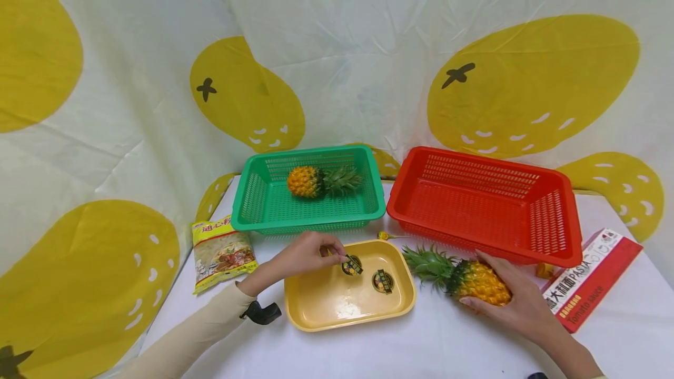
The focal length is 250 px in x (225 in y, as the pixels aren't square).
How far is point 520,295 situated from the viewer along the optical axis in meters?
0.386

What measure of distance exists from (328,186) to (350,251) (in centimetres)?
19.1

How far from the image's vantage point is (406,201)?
0.628m

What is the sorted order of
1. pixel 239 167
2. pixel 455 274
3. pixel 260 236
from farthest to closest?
pixel 239 167 > pixel 260 236 > pixel 455 274

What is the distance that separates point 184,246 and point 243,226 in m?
0.189

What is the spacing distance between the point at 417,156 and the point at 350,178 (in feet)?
0.616

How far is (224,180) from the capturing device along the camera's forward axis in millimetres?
768

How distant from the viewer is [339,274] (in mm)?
550

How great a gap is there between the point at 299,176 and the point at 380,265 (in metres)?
0.309

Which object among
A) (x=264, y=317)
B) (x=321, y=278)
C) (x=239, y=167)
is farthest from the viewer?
(x=239, y=167)

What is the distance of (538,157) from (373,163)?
0.377 m

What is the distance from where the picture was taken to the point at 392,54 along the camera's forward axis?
46.6 cm

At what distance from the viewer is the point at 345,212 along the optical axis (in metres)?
0.659

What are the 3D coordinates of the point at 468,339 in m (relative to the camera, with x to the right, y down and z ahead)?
(0.246, 0.301, 0.442)

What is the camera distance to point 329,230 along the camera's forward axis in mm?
608

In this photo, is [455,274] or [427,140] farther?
[427,140]

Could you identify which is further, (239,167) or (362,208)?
(239,167)

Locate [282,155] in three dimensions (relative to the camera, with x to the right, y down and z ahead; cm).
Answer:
(-14.0, -10.4, 70.4)

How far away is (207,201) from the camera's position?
2.321 feet

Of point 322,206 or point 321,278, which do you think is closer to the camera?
point 321,278

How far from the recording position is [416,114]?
0.564m

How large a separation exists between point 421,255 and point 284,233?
12.73 inches

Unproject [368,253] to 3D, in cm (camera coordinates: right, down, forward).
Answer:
(8.3, 16.2, 55.3)
